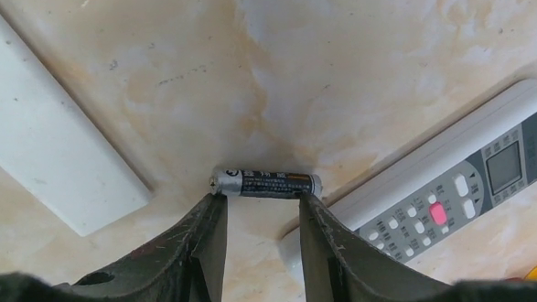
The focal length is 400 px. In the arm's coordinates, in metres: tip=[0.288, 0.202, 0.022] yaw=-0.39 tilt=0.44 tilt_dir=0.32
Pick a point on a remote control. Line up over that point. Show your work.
Remote control: pixel (450, 189)
Spot straight below the gripper: (259, 199)
Error right in the picture ≈ 0.081 m
Error up in the picture ≈ -0.009 m (measured parallel to the ground, though from here the point appears above the landing spot)
Picture right, in the arm's axes = (cos(yaw), sin(yaw)) = (cos(-0.39), sin(-0.39)) = (0.925, -0.380)
Picture up, in the arm's axes = (-sin(yaw), cos(yaw)) = (0.380, 0.925)
Move = error right × picture right + error up × picture up = 0.081 × (0.925, -0.380) + (-0.009) × (0.380, 0.925) = (0.072, -0.039) m
Target = tip + move = (0.288, 0.202) + (0.072, -0.039) = (0.360, 0.163) m
Distance to move = √(0.072² + (-0.039)²) = 0.082 m
Lined up to begin with (within 0.02 m)? 0.082 ≥ 0.02, so no
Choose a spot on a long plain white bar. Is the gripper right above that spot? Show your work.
Long plain white bar: pixel (3, 97)
Spot straight below the gripper: (259, 199)
Error right in the picture ≈ -0.069 m
Error up in the picture ≈ 0.053 m
Picture right, in the arm's axes = (cos(yaw), sin(yaw)) = (cos(-0.39), sin(-0.39)) = (0.925, -0.380)
Picture up, in the arm's axes = (-sin(yaw), cos(yaw)) = (0.380, 0.925)
Move = error right × picture right + error up × picture up = -0.069 × (0.925, -0.380) + 0.053 × (0.380, 0.925) = (-0.044, 0.075) m
Target = tip + move = (0.288, 0.202) + (-0.044, 0.075) = (0.244, 0.277) m
Distance to move = √((-0.044)² + 0.075²) = 0.087 m
Lined up (within 0.02 m)? 0.087 ≥ 0.02, so no
